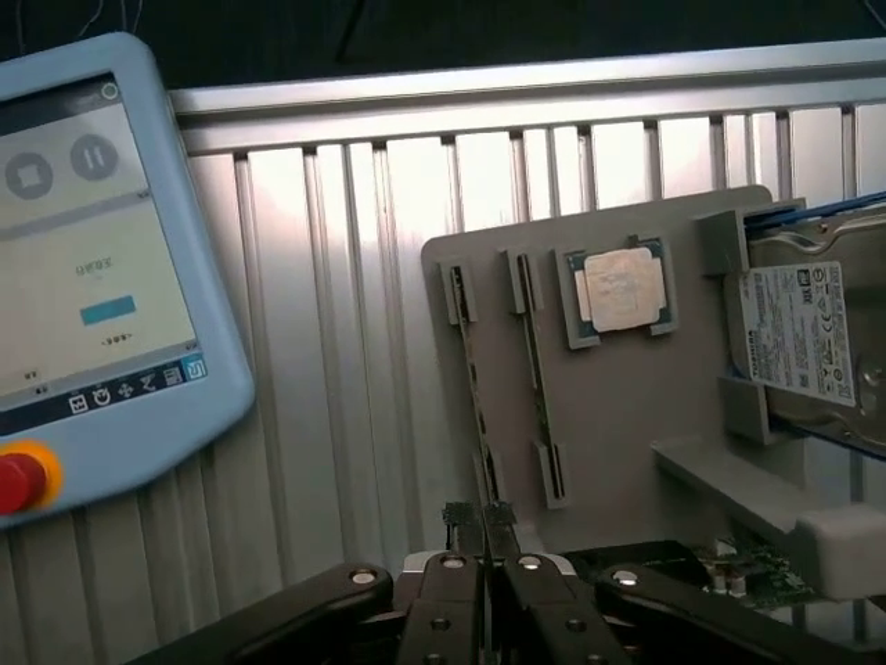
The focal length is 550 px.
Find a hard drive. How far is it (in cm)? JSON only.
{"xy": [807, 311], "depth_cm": 24.5}
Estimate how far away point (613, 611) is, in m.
0.096
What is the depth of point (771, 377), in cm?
28.0
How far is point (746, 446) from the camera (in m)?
0.325
